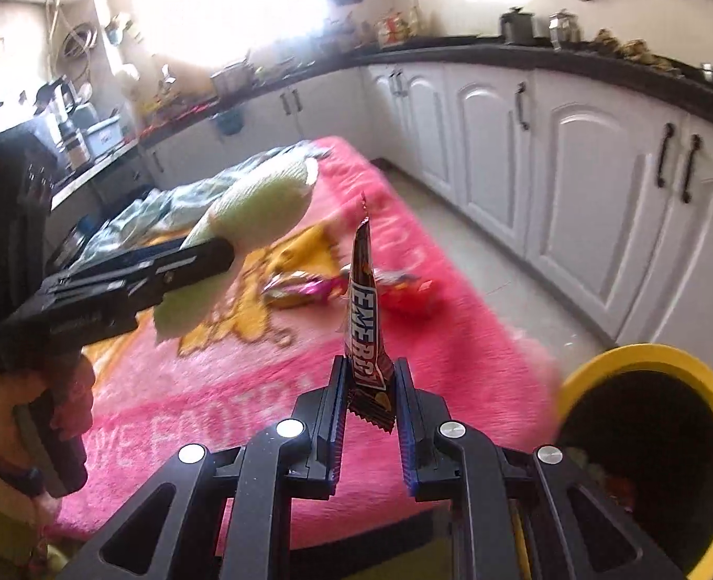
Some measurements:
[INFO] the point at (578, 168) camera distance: 56 cm.
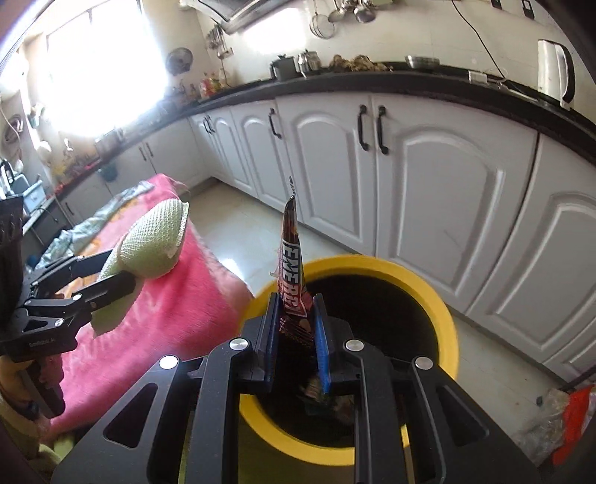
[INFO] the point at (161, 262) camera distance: 13 cm.
